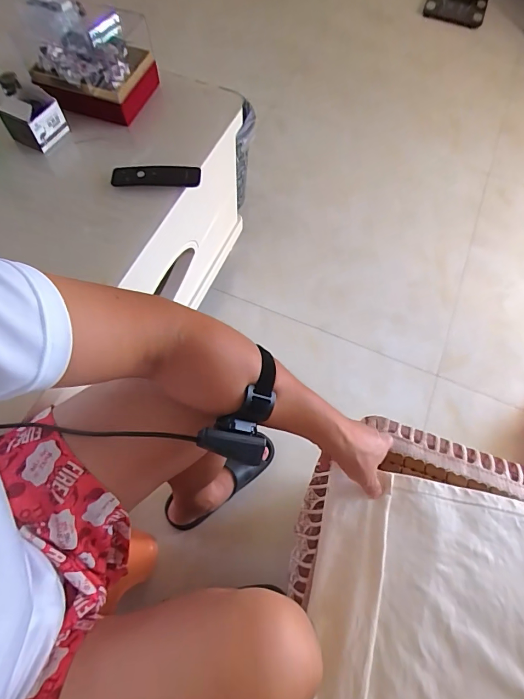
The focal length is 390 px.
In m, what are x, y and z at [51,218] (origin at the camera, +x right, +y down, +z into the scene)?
(-0.363, -0.227, 0.675)

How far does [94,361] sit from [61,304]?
2.30 inches

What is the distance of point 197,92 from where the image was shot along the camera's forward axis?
802 mm

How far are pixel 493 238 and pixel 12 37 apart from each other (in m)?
1.314

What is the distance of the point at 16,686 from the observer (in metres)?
0.348

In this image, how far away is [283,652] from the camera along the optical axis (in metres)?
0.339

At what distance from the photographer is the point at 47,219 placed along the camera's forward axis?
67.5cm

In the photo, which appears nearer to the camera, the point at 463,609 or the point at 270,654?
the point at 270,654

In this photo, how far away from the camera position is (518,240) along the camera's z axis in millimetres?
1241

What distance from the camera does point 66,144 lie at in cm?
72.9

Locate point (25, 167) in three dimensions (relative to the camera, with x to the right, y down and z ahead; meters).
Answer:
(-0.435, -0.335, 0.718)

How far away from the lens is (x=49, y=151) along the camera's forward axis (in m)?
0.711

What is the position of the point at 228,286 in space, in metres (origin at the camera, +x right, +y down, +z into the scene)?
(-0.092, -0.175, 1.087)

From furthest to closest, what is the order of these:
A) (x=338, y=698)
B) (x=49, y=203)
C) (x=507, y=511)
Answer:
(x=49, y=203) → (x=507, y=511) → (x=338, y=698)

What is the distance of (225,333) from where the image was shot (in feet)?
1.293

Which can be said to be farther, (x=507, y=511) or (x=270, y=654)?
(x=507, y=511)

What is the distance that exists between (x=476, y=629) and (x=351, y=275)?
868mm

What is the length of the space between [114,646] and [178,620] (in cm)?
7.1

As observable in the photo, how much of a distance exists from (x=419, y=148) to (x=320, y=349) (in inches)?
36.12

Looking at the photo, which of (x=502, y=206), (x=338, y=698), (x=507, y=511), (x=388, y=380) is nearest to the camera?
(x=338, y=698)

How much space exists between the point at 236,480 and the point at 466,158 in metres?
1.351

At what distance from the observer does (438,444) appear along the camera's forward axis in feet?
1.933
